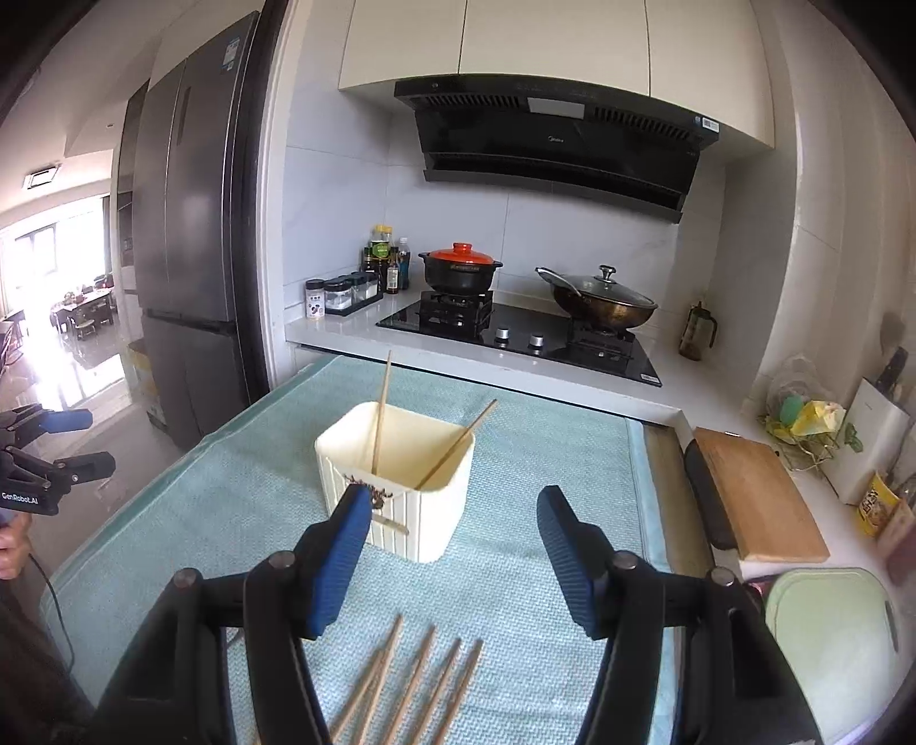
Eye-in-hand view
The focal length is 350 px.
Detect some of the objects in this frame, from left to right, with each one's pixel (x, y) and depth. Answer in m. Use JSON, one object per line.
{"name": "seasoning jar", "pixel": [315, 291], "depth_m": 0.906}
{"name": "seasoning jar", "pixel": [338, 291], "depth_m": 0.961}
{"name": "seasoning jar", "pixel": [360, 281], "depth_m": 1.052}
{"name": "seasoning jar", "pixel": [380, 238], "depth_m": 1.214}
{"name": "cream plastic container", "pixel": [411, 524], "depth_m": 0.355}
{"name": "black pot with red lid", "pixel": [460, 270], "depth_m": 0.945}
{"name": "black gas stove", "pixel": [478, 320], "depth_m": 1.004}
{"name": "black range hood", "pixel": [591, 141], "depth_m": 0.782}

